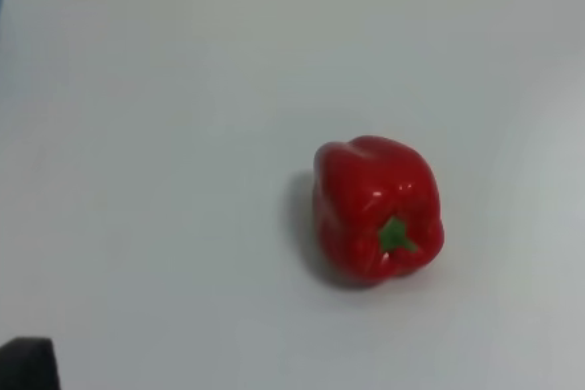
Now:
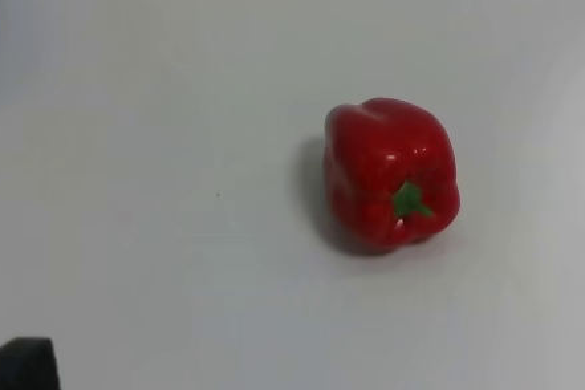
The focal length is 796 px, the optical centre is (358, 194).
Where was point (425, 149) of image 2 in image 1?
[410, 186]
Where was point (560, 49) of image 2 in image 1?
[543, 88]
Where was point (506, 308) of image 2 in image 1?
[488, 341]
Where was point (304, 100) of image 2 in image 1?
[294, 136]
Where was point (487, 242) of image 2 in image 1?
[471, 275]
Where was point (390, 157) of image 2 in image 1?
[377, 193]
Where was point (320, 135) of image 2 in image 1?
[309, 172]
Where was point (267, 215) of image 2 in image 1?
[257, 248]
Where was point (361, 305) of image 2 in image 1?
[347, 337]
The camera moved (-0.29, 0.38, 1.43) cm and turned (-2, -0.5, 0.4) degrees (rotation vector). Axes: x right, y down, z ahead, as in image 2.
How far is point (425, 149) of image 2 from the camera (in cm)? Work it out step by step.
In image 1: (410, 186)
Lens distortion: small
With the camera's turn undone = (410, 186) rotated by (2, 0.5, -0.4) degrees = (417, 158)
Parallax in y = 158 - 149 = 9 px, too small to triangulate
Depth: about 42.1 cm
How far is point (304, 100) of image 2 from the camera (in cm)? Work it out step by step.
In image 1: (294, 136)
Lens distortion: small
With the camera's turn undone = (294, 136) rotated by (2, 0.5, -0.4) degrees = (300, 108)
Parallax in y = 108 - 100 = 8 px, too small to triangulate
Depth: about 52.3 cm
